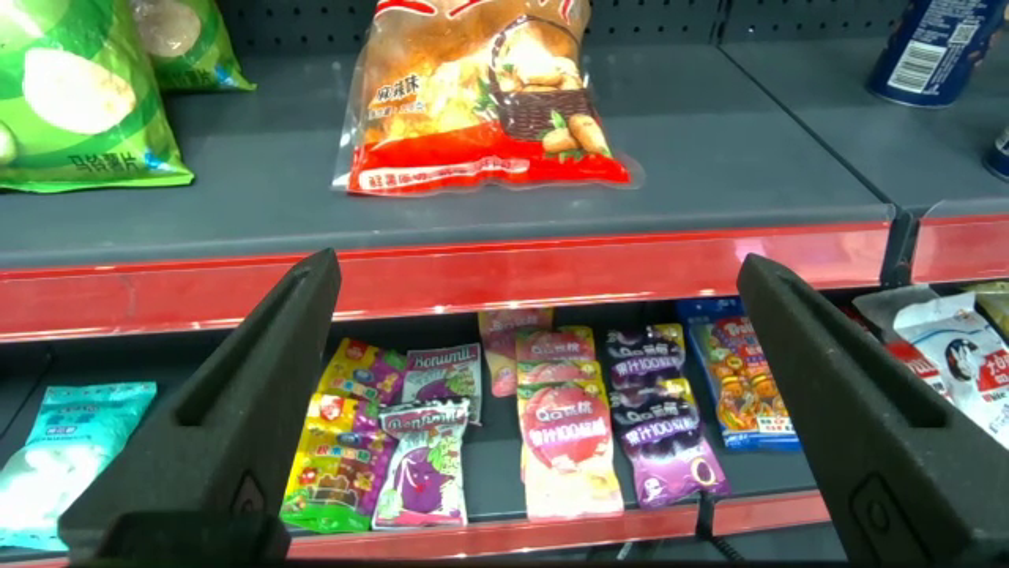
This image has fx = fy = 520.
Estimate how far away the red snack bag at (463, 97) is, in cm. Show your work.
Real size ≈ 15.0 cm
Edge pixels: (352, 97), (588, 97)
Size in the image = 588 − 352 = 236 px
Depth = focal length × real size ÷ size in the image = 520 × 15.0 ÷ 236 = 33.1 cm
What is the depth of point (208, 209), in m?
0.317
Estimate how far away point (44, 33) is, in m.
0.299
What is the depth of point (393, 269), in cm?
29.2
